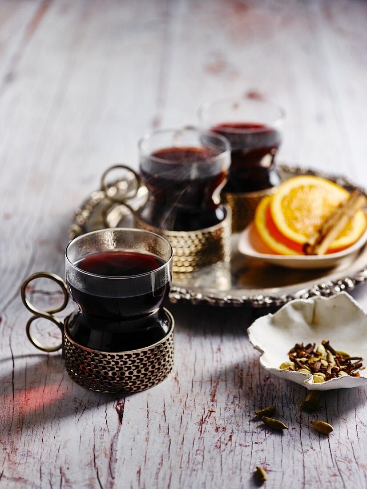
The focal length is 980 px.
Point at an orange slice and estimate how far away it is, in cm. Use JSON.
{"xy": [272, 230], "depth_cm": 78.9}
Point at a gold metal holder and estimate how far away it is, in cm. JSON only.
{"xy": [102, 361], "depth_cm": 63.1}
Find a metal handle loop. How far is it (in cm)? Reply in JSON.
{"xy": [45, 313], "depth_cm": 65.3}
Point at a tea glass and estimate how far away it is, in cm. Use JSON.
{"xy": [114, 312], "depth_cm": 62.5}
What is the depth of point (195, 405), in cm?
63.6
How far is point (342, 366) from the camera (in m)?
0.65
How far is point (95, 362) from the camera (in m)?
0.63
